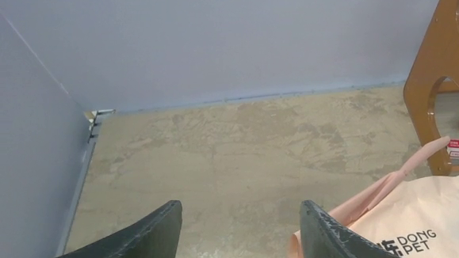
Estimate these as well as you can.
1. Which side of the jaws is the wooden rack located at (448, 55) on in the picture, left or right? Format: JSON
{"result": "right"}
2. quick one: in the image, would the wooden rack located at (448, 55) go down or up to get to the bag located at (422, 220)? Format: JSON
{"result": "down"}
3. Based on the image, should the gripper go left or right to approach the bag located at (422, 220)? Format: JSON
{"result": "right"}
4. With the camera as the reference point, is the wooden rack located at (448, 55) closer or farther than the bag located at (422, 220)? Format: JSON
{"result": "farther"}
